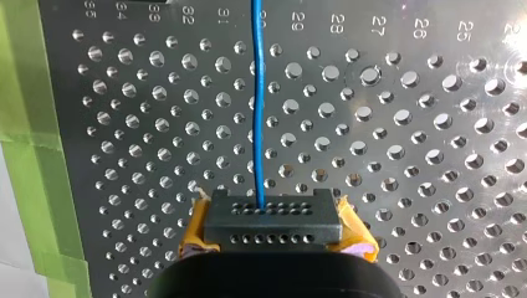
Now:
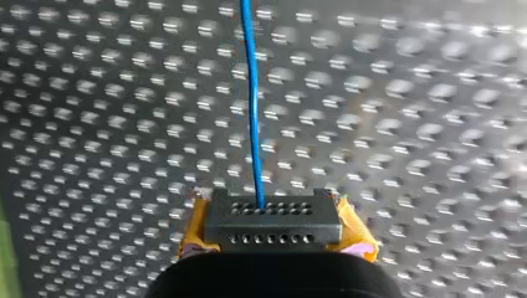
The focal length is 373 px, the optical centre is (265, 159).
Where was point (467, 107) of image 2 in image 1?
out of view
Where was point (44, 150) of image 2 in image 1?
[139, 190]
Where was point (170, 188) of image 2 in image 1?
hidden
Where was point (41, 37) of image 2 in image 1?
[152, 81]
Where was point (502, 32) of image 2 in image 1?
out of view
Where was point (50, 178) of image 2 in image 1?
[142, 217]
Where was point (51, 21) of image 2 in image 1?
[165, 66]
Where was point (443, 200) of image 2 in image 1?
out of view
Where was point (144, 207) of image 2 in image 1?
hidden
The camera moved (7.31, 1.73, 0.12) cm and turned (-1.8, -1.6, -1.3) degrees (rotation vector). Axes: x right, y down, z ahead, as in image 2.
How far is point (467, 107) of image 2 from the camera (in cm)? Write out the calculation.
Match in image 1: out of view, so can't triangulate
Depth: about 17.9 cm
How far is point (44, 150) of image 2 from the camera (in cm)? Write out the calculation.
Match in image 1: (139, 190)
Lens distortion: small
Without the rotation = (139, 190) rotated by (1.8, 1.6, 1.3) degrees = (150, 175)
Shift in x = 150 - 44 = 106 px
Pixels from centre = 150 - 265 = -115 px
Depth = (focal length * move right - pixels from centre * move ahead) / shift = (373 * 7.31 - (-115) * 0.12) / 106 = (2726.63 - (-13.8)) / 106 = 2740.43 / 106 = 25.9 cm
